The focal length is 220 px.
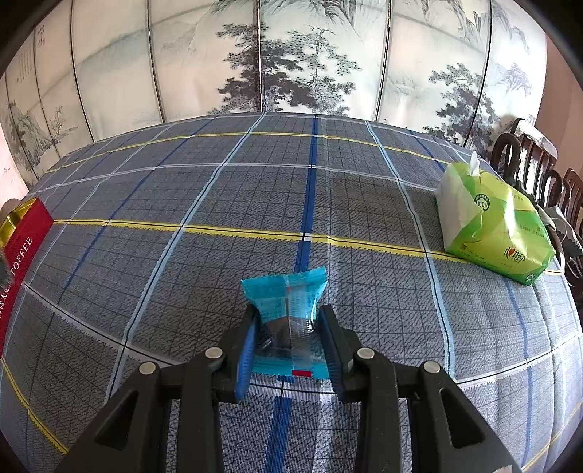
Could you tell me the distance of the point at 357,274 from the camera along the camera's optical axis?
0.479 feet

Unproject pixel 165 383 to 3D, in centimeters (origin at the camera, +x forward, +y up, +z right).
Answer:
(6.0, -4.6, -4.3)

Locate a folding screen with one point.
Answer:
[292,55]

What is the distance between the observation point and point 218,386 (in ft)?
0.202

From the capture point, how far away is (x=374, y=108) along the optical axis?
0.759m

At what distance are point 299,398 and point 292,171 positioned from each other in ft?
0.691

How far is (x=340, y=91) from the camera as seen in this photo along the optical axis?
70.7 centimetres

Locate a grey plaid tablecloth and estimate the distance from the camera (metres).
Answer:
[219,197], 0.202 metres

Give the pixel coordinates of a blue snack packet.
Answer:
(288, 306)

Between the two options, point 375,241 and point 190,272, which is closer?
point 190,272

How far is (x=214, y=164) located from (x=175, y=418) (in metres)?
0.255

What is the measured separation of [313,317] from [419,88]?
1041 millimetres

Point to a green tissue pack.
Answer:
(492, 226)

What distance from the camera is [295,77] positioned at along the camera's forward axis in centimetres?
65.9

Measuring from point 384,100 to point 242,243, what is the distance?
94.9cm

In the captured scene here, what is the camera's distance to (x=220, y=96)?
727 millimetres

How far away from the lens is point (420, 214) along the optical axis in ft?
0.627

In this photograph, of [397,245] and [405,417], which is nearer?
[405,417]

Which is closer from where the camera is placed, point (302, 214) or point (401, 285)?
point (401, 285)

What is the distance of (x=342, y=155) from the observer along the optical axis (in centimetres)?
26.3

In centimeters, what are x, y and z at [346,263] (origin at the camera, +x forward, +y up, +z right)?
(15.3, -0.8, 4.2)
